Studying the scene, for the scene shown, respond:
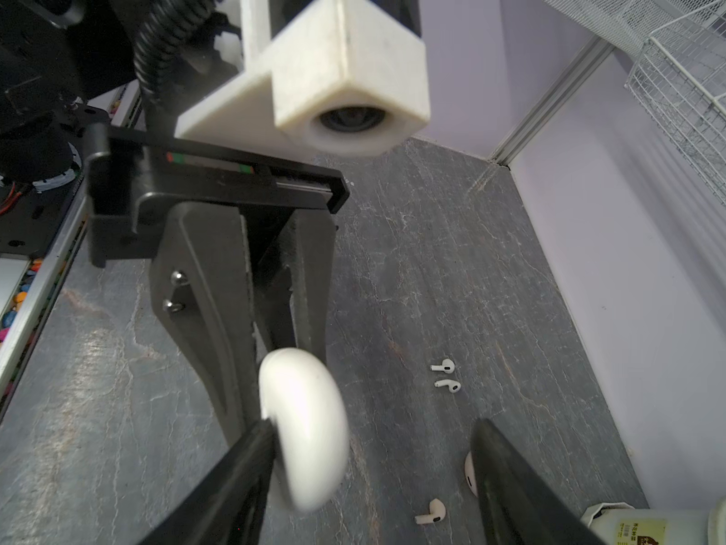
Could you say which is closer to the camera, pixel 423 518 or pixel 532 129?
pixel 423 518

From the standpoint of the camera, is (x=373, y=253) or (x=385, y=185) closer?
(x=373, y=253)

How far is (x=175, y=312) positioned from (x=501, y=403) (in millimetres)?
408

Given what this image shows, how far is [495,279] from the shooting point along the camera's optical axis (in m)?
0.514

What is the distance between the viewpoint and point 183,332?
0.126m

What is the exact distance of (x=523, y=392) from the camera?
0.428m

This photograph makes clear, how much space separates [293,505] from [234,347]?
1.91 inches

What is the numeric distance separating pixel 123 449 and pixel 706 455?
0.663 metres

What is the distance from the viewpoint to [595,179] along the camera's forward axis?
1.821 ft

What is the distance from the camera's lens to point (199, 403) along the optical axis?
28.9 centimetres

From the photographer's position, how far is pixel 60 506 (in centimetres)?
23.2

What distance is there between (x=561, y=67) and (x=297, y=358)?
767 millimetres

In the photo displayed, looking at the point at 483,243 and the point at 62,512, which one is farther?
the point at 483,243

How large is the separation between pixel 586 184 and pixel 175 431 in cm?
72.0

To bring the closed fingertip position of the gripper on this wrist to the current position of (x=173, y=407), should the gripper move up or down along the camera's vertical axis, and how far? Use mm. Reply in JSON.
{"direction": "down", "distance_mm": 64}

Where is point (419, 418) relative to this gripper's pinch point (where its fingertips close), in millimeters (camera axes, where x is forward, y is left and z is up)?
(260, -64, -110)

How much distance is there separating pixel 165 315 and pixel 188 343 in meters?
0.016

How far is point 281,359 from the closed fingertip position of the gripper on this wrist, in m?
0.037

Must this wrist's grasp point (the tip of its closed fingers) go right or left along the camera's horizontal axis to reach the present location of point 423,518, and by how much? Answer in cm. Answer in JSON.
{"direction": "right", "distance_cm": 5.8}

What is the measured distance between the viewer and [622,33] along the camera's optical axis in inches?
15.62

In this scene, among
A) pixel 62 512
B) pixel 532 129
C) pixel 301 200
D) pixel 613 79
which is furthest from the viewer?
pixel 532 129

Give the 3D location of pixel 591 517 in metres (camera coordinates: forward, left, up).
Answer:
(0.358, -0.268, -0.267)

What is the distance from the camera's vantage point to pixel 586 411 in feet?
1.488

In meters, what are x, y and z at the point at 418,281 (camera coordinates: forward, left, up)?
(0.450, -0.083, -0.012)

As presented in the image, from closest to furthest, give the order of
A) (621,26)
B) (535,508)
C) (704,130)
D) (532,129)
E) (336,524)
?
(535,508)
(336,524)
(704,130)
(621,26)
(532,129)

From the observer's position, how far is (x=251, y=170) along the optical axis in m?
0.123

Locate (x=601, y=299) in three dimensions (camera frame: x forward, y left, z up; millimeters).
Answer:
(525, -419, -44)
